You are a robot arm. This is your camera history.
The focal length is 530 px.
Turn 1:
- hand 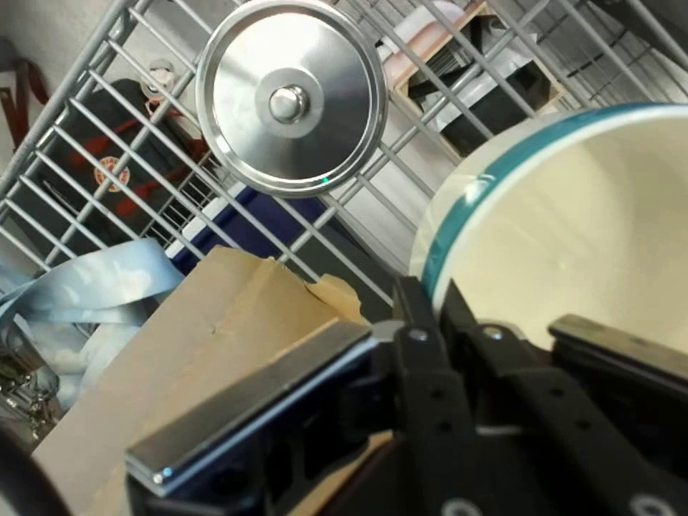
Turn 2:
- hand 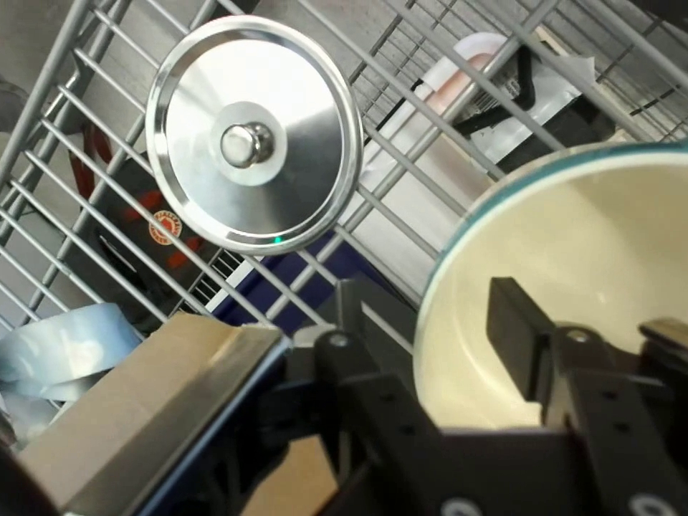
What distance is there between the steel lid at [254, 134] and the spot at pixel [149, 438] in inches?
Roughly 6.2 inches in a straight line.

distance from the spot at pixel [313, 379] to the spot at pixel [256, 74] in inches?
I get 5.7 inches.

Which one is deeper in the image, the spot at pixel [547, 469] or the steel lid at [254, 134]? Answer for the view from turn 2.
That would be the steel lid at [254, 134].

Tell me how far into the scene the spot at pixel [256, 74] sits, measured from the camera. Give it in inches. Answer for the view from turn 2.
That's 8.5 inches.

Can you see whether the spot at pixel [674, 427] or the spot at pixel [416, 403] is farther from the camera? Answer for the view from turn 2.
The farther one is the spot at pixel [674, 427].

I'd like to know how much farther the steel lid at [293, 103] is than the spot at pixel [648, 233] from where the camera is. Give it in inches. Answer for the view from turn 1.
The steel lid at [293, 103] is farther by 2.4 inches.

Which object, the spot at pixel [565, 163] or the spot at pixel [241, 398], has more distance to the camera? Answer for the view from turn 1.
The farther one is the spot at pixel [565, 163].

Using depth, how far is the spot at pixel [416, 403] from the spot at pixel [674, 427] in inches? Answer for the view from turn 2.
About 2.7 inches.

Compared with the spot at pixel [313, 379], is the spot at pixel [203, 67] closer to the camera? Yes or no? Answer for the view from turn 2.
No.

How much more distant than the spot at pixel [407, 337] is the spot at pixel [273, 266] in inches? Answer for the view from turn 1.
Something like 7.1 inches.

